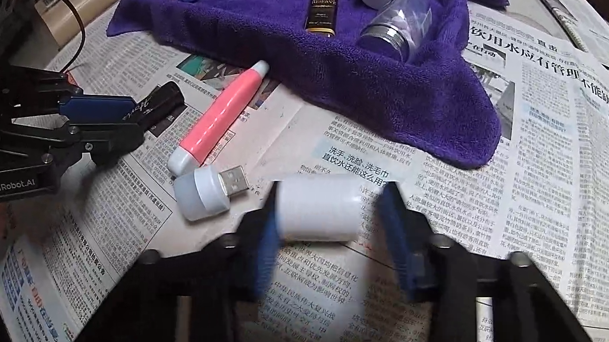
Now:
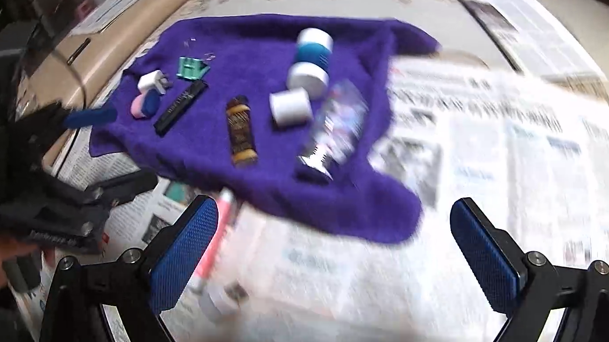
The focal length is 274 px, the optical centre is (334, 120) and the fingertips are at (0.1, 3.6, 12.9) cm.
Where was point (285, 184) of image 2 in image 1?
[349, 46]
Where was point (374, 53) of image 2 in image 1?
out of view
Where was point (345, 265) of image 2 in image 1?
[398, 176]
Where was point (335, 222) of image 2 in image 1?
[400, 112]
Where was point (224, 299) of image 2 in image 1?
[217, 189]
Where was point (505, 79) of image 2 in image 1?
[569, 49]
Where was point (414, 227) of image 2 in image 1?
[491, 144]
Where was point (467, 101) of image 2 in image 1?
[535, 54]
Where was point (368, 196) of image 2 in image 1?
[449, 84]
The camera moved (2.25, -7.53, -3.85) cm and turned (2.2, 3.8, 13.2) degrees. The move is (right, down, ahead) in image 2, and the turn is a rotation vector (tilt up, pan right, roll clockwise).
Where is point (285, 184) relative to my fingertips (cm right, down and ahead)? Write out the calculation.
Same point in image 1: (349, 46)
Lens distortion: small
With the camera's turn undone = (349, 46) rotated by (-2.2, -3.8, -13.2) degrees = (315, 58)
Shift in y = 58 - 184 = -126 px
Pixels from centre = 58 - 120 = -62 px
Depth = (focal length * move down - pixels from centre * move ahead) / shift = (274 * (-7.53) - (-62) * (-3.85)) / (-126) = (-2063.22 - 238.7) / (-126) = -2301.92 / (-126) = 18.3 cm
Right of the camera: about -3.4 cm
Down from the camera: about 4.4 cm
From the fingertips = (right, down, depth) - fingertips = (-3.4, 4.4, 18.3) - (0.1, 3.6, 12.9) = (-3.5, 0.8, 5.4) cm
Would the fingertips close on that exact spot? no
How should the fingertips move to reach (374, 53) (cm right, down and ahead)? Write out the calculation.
Same point in image 1: out of view, so can't triangulate
Depth by eye: about 27.8 cm
Right of the camera: about 4.2 cm
Down from the camera: about -7.0 cm
From the fingertips = (right, down, depth) - fingertips = (4.2, -7.0, 27.8) - (0.1, 3.6, 12.9) = (4.1, -10.6, 14.9) cm
Would the fingertips close on that exact spot? no
